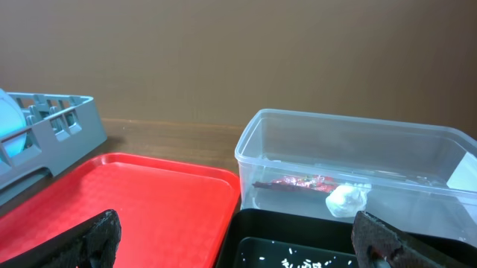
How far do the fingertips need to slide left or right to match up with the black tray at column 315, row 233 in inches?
right by 3.8 in
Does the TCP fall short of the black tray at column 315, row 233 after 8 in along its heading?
no
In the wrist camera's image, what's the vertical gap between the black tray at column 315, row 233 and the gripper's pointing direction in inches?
down by 6.4 in
